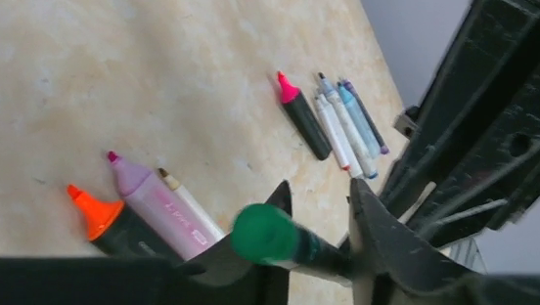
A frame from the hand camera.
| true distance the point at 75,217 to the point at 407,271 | 21.4 cm |
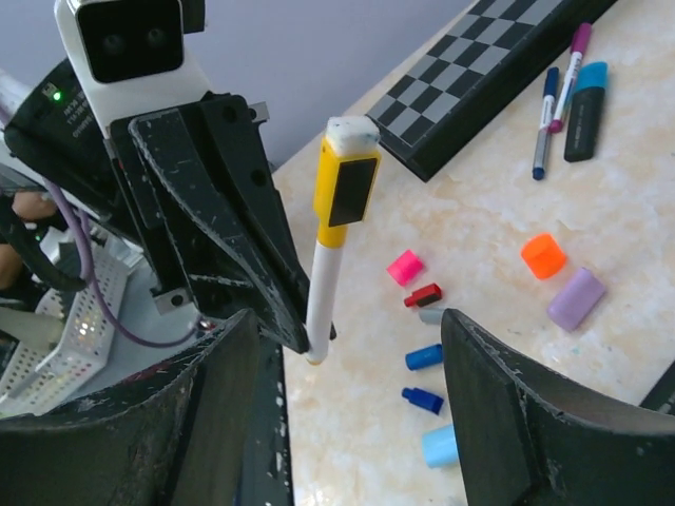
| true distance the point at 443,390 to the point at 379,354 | 7.9 cm |
